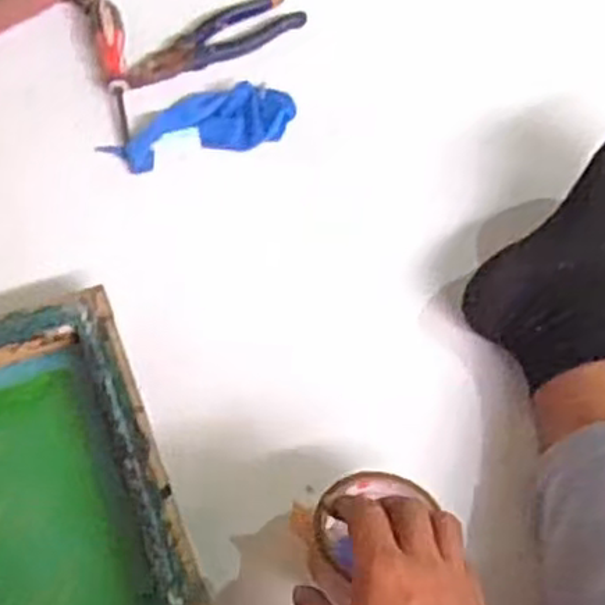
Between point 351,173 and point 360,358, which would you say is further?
point 351,173

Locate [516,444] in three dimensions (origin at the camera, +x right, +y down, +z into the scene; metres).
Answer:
(0.158, 0.107, 0.683)

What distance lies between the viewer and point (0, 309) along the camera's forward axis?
669mm

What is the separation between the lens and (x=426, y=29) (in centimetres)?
94.3

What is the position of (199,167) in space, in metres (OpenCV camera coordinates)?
(-0.096, -0.123, 0.820)

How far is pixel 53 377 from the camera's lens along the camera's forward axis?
2.168ft

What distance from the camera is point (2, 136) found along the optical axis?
2.591ft

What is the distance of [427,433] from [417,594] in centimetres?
22.9

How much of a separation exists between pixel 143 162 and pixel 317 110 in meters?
0.17

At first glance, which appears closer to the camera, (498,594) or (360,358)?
(498,594)

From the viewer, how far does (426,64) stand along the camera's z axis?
0.92 meters

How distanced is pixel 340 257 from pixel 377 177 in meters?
0.09

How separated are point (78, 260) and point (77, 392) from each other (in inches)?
6.00

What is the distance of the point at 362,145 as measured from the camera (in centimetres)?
84.7

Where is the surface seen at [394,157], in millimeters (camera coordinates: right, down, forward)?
(81, -131, 845)

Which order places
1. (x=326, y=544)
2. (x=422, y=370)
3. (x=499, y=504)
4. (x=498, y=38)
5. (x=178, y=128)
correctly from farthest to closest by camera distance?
(x=498, y=38) > (x=178, y=128) > (x=422, y=370) > (x=499, y=504) > (x=326, y=544)

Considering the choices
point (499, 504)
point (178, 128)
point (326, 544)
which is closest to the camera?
point (326, 544)

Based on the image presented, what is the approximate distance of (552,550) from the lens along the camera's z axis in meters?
0.63

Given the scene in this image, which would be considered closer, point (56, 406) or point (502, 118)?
point (56, 406)

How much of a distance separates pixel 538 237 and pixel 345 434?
0.23 metres

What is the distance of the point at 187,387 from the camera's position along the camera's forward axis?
73.4 centimetres

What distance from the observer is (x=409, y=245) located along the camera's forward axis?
31.56 inches

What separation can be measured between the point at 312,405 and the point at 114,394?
0.558 ft
